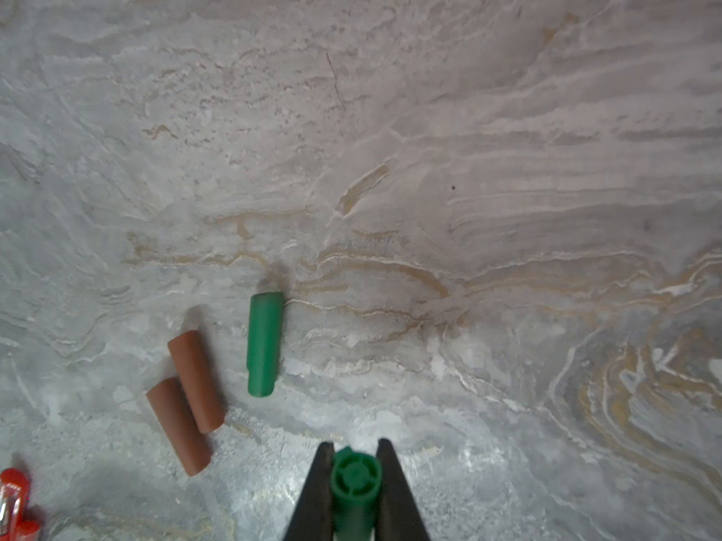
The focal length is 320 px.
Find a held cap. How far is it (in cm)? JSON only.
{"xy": [355, 478], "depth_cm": 7.3}
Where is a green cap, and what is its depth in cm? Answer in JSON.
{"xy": [265, 343], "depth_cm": 12.8}
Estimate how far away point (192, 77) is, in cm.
12.9
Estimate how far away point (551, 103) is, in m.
0.11
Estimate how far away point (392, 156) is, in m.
0.12
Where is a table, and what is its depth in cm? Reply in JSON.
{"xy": [508, 196], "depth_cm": 11.3}
